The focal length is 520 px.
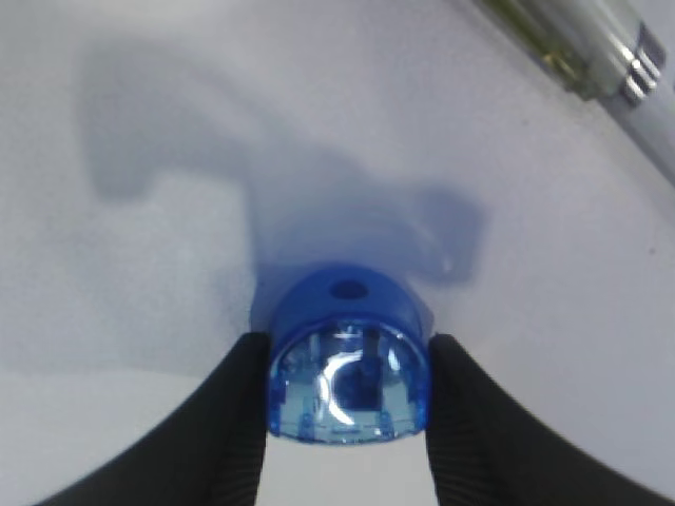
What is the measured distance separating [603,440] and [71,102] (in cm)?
15.2

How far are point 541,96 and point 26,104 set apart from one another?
0.09m

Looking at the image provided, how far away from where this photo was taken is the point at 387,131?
99 mm

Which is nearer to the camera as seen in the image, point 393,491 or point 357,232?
point 357,232

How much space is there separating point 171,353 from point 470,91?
88 millimetres

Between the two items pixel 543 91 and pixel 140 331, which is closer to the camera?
pixel 543 91

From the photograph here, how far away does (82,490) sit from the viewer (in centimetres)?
6.3

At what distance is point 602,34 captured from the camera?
8.3 cm

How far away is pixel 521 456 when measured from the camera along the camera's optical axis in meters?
0.07

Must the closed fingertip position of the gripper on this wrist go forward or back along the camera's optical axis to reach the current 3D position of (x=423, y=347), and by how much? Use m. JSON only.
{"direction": "back", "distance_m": 0.019}

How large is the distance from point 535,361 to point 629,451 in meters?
0.05

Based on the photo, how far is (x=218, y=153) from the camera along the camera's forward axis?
0.329 ft

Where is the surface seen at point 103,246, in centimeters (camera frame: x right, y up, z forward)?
(-4.9, -0.2, 10.9)

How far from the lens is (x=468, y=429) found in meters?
0.09

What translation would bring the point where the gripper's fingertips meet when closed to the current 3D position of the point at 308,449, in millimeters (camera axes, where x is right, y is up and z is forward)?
(-10, -25, 20)

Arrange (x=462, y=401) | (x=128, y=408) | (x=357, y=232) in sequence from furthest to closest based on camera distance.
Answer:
(x=128, y=408), (x=357, y=232), (x=462, y=401)

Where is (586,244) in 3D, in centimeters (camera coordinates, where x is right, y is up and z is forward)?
(5.4, -0.2, 11.3)

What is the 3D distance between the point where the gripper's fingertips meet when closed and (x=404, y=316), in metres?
0.02

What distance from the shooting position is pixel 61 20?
88 millimetres

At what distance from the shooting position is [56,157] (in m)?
0.10

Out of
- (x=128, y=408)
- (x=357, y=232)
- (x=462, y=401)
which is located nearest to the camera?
(x=462, y=401)

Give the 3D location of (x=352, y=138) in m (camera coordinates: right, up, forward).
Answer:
(0.003, 0.019, 0.100)

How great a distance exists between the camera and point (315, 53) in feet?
0.30

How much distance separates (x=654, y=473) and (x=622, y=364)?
47 mm

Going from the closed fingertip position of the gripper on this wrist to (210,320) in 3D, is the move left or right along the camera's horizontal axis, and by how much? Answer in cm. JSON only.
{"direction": "left", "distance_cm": 3.2}
